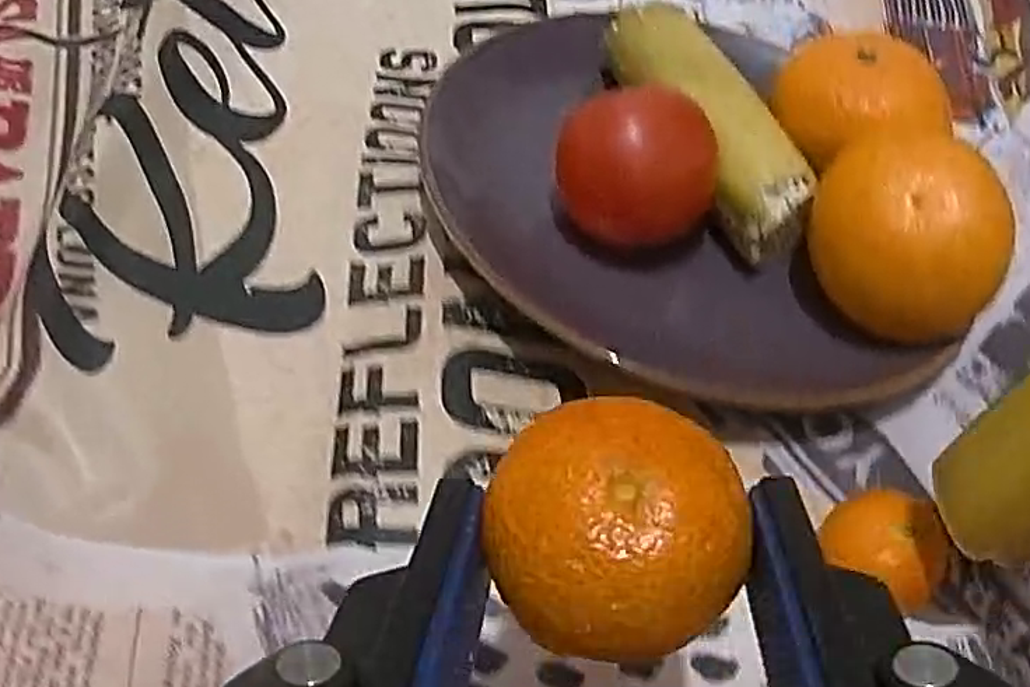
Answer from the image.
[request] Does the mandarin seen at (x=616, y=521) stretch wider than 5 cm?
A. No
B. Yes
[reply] A
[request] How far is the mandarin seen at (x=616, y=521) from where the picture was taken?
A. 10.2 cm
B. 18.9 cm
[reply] A
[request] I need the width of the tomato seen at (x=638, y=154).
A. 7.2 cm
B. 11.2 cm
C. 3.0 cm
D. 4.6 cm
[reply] D
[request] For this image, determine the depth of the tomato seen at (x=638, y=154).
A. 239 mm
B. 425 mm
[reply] A
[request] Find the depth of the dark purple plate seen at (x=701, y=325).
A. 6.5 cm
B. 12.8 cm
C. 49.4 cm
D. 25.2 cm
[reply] D
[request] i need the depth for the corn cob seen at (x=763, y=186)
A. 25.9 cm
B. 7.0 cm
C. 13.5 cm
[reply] A
